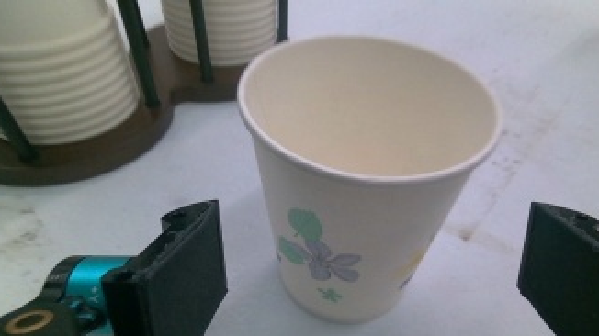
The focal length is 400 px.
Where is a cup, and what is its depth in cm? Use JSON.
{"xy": [364, 220], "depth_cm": 9.9}
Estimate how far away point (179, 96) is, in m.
0.236
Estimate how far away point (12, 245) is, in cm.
16.3
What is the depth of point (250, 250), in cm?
17.1
